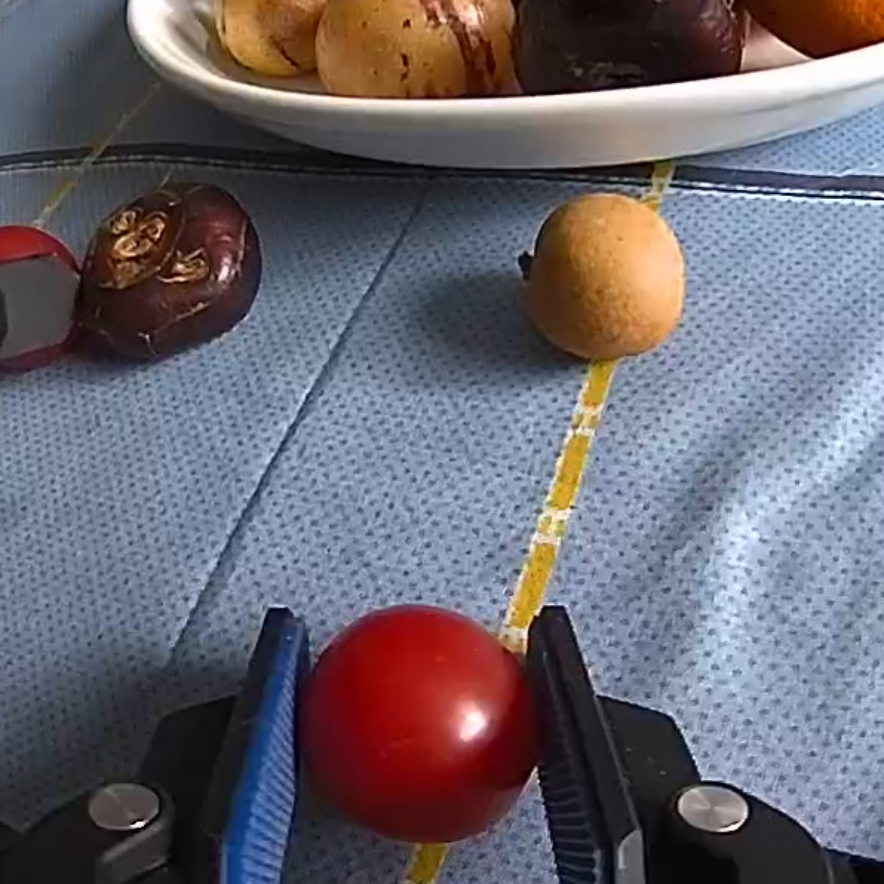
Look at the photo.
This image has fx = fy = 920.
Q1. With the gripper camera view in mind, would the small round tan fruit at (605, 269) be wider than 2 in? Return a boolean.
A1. false

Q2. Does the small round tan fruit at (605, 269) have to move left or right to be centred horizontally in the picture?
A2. left

